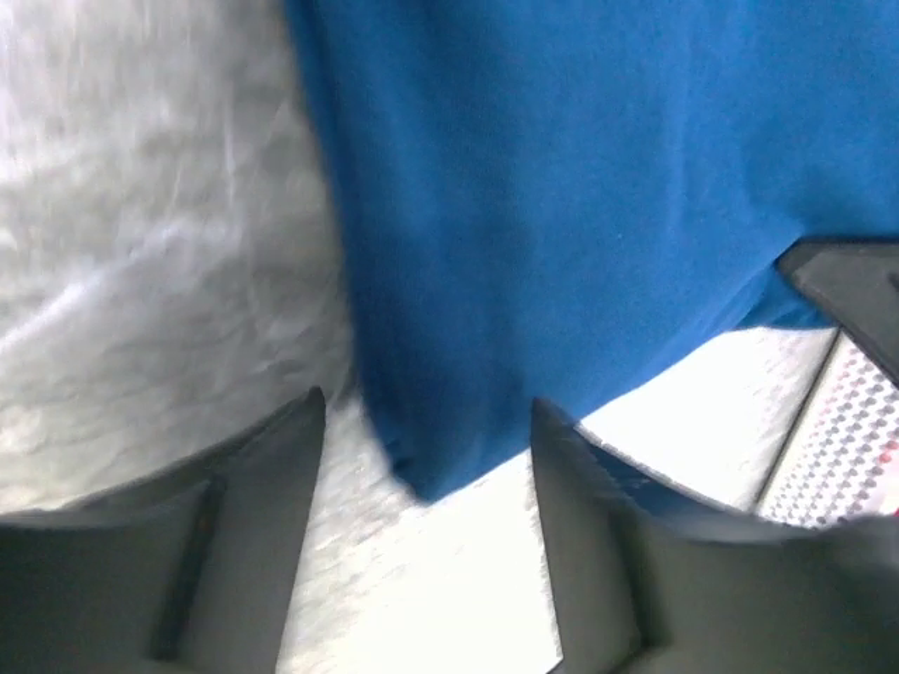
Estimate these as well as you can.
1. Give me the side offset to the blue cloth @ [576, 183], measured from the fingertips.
0.042 m right
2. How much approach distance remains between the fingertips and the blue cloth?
0.051 m
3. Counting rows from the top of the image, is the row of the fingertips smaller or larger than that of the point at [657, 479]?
smaller
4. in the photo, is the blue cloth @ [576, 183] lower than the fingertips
no
